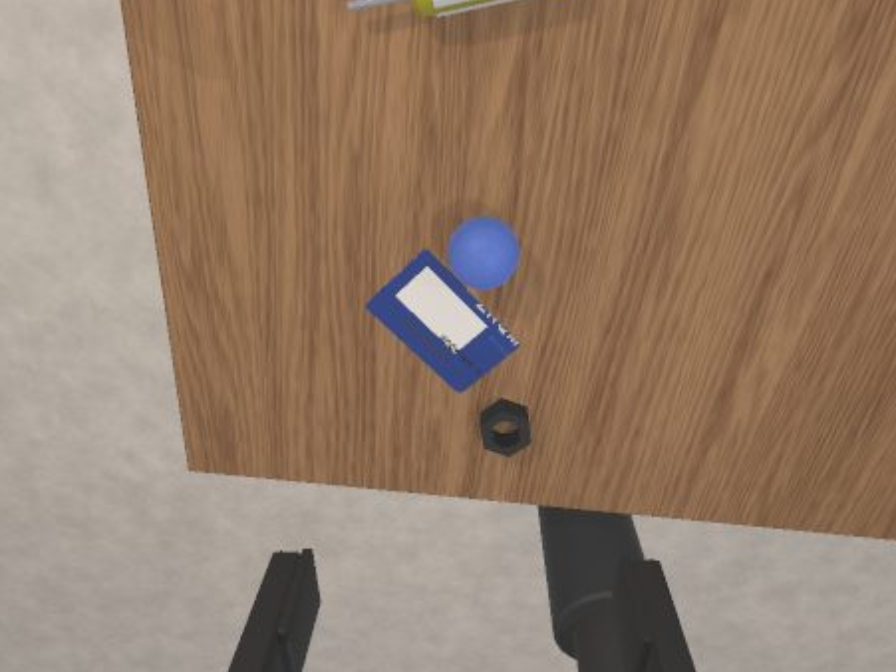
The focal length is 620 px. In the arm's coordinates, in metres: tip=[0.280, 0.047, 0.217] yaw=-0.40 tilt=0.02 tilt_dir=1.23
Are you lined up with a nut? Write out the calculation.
Nut: at (499, 438)
Going straight down, the gripper lands at: (473, 251)
Offset right in the picture: about 0.021 m
Offset up in the picture: about -0.139 m
Picture right, in the arm's axes = (cos(yaw), sin(yaw)) = (cos(-0.40), sin(-0.40)) = (0.921, -0.389)
Picture up, in the arm's axes = (-sin(yaw), cos(yaw)) = (0.389, 0.921)
Move = offset right * picture right + offset up * picture up = 0.021 * (0.921, -0.389) + (-0.139) * (0.389, 0.921) = (-0.035, -0.136) m
New position = tip + move = (0.280, 0.047) + (-0.035, -0.136) = (0.245, -0.089) m
Length of the move = sqrt((-0.035)^2 + (-0.136)^2) = 0.140 m
Lined up (within 0.02 m)? 0.140 >= 0.02, so no
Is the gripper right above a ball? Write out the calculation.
Ball: at (483, 253)
Going straight down, the gripper lands at: (473, 251)
Offset right in the picture: about 0.006 m
Offset up in the picture: about -0.001 m
Picture right, in the arm's axes = (cos(yaw), sin(yaw)) = (cos(-0.40), sin(-0.40)) = (0.921, -0.389)
Picture up, in the arm's axes = (-sin(yaw), cos(yaw)) = (0.389, 0.921)
Move = offset right * picture right + offset up * picture up = 0.006 * (0.921, -0.389) + (-0.001) * (0.389, 0.921) = (0.005, -0.003) m
New position = tip + move = (0.280, 0.047) + (0.005, -0.003) = (0.285, 0.044) m
Length of the move = sqrt(0.005^2 + (-0.003)^2) = 0.006 m
Lined up (within 0.02 m)? 0.006 < 0.02, so yes
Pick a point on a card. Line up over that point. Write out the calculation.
Card: at (442, 323)
Going straight down, the gripper lands at: (473, 251)
Offset right in the picture: about -0.018 m
Offset up in the picture: about -0.058 m
Picture right, in the arm's axes = (cos(yaw), sin(yaw)) = (cos(-0.40), sin(-0.40)) = (0.921, -0.389)
Picture up, in the arm's axes = (-sin(yaw), cos(yaw)) = (0.389, 0.921)
Move = offset right * picture right + offset up * picture up = -0.018 * (0.921, -0.389) + (-0.058) * (0.389, 0.921) = (-0.039, -0.046) m
New position = tip + move = (0.280, 0.047) + (-0.039, -0.046) = (0.241, 0.001) m
Length of the move = sqrt((-0.039)^2 + (-0.046)^2) = 0.060 m
Lined up before moving (within 0.02 m)? 0.060 >= 0.02, so no
